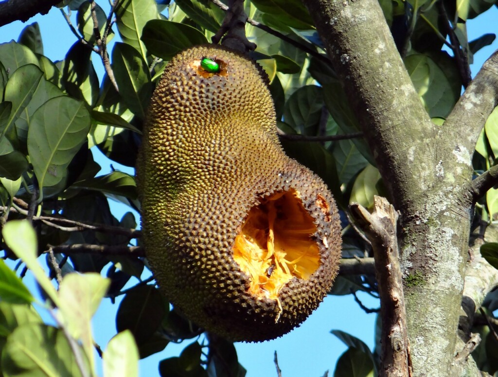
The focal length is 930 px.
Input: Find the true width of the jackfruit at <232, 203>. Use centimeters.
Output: Somewhere near 22.4 centimeters.
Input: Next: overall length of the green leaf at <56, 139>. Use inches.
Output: close to 5.4 inches
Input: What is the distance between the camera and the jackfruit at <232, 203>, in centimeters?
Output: It's about 111.0 centimeters away.
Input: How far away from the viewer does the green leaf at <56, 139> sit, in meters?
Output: Somewhere near 1.205 meters.
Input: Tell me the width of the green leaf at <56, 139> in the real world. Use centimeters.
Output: That'd be about 6.9 centimeters.
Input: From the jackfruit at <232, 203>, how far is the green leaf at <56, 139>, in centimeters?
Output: It comes to 26.1 centimeters.
